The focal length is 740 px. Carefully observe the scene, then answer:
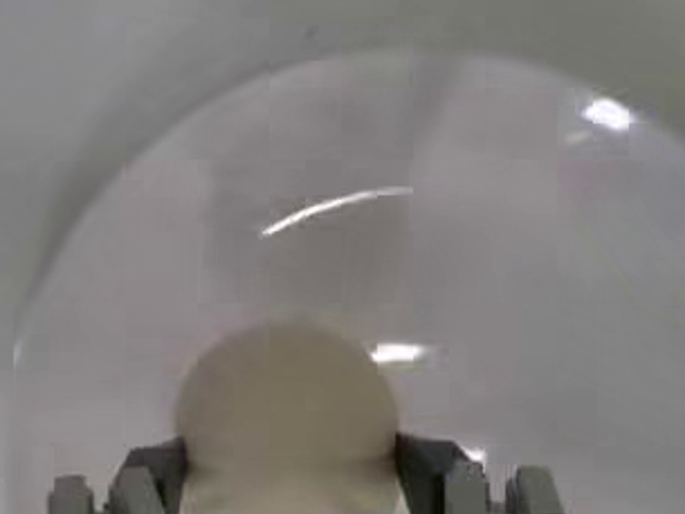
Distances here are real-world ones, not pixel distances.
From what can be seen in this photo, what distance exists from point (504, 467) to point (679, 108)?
158 mm

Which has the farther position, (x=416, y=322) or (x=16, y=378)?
(x=416, y=322)

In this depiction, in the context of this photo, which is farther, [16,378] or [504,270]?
[504,270]

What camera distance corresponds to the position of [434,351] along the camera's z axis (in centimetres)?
29.4

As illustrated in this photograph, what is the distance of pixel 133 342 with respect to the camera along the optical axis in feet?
0.908

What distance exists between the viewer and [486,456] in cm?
29.6

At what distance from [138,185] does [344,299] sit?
90mm

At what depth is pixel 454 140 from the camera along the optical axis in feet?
0.931

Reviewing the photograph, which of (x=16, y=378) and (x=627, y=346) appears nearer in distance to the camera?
(x=16, y=378)

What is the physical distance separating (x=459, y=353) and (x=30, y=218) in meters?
0.180

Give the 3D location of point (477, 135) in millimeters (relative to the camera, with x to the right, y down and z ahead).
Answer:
(49, -45, 283)

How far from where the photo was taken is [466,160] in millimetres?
286

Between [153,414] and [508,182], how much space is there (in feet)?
0.532

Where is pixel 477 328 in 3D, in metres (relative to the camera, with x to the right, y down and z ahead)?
(0.052, 0.028, 0.295)

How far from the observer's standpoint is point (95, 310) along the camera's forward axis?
0.889 ft

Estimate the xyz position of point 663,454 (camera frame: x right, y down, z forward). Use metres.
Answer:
(0.125, 0.078, 0.298)

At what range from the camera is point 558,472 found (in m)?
0.297

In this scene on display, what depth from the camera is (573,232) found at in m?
0.291

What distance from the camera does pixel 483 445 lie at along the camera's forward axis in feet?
0.970

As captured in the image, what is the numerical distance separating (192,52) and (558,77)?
140 mm

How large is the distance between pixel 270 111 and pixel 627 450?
7.53 inches
